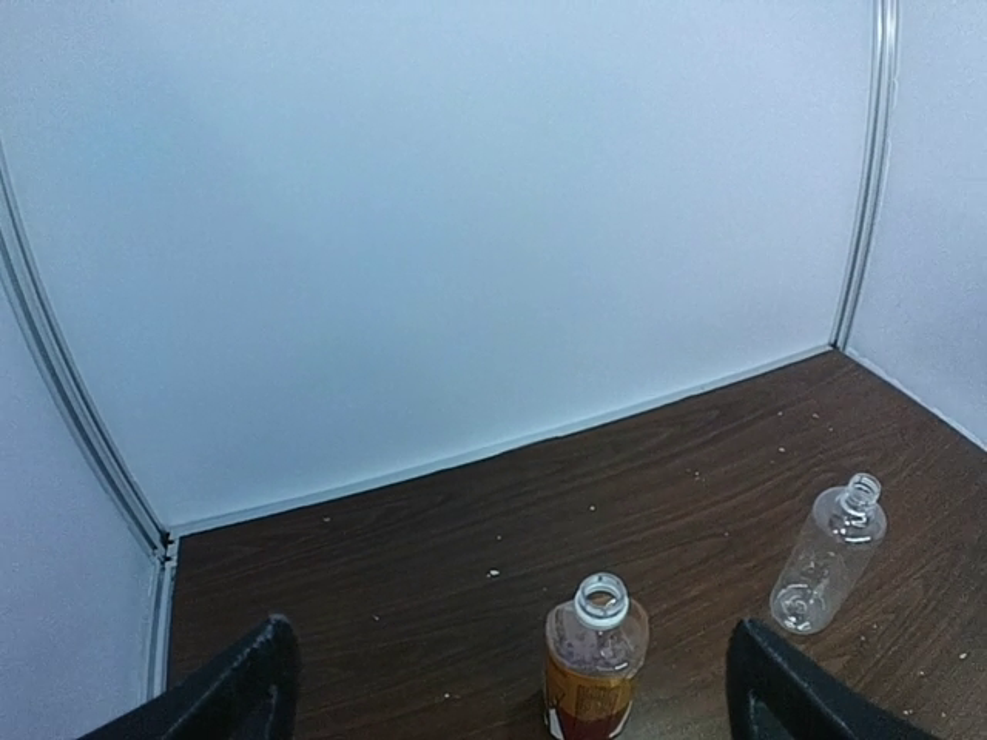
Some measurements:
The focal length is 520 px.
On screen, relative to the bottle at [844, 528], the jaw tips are lower.
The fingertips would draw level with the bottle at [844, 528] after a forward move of 20.0 centimetres.
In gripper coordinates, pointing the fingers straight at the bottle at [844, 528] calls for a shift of 26.0 centimetres right and 15.3 centimetres down.
